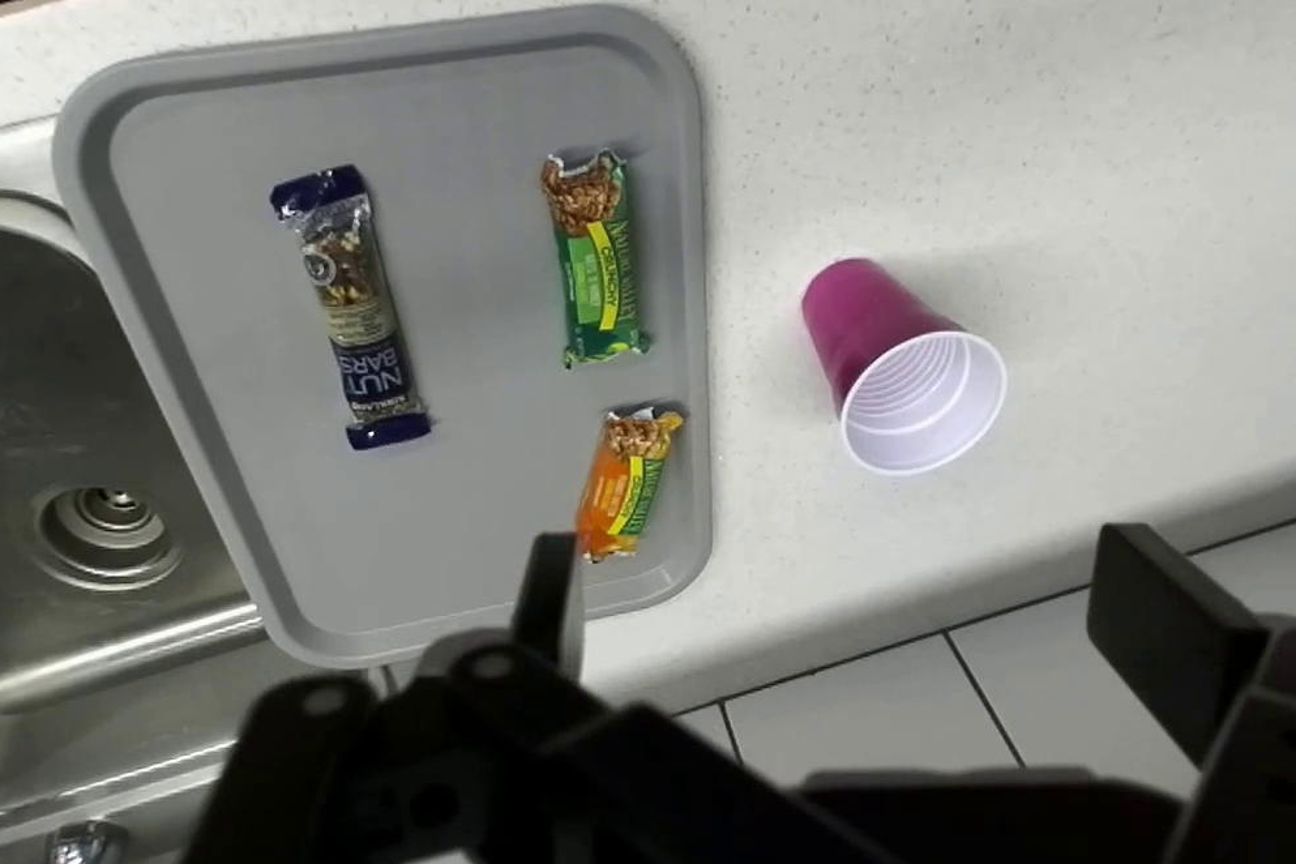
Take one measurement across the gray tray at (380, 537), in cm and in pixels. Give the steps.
Actual span ~ 30.4 cm
Opposite edges: (147, 373), (704, 308)
Apparent span = sqrt((704 - 147)**2 + (373 - 308)**2) = 561 px
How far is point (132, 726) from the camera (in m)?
0.767
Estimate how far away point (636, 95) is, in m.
0.485
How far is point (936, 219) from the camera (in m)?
0.570
